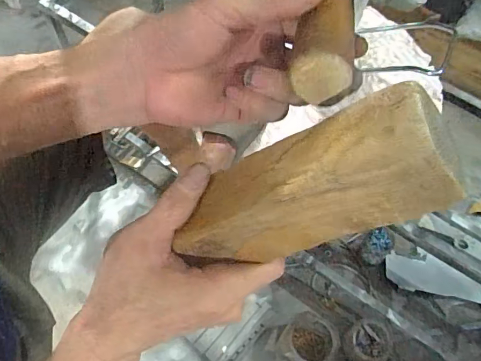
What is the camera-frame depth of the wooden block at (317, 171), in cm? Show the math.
Edges: (172, 241), (451, 147)
Physical span across the view ~ 15.5 cm
Span in the image = sqrt((451 - 172)**2 + (241 - 147)**2) = 294 px
Focal length ~ 420 px
Distance = focal length * physical span / span in the image = 420 * 15.5 / 294 = 22.1 cm
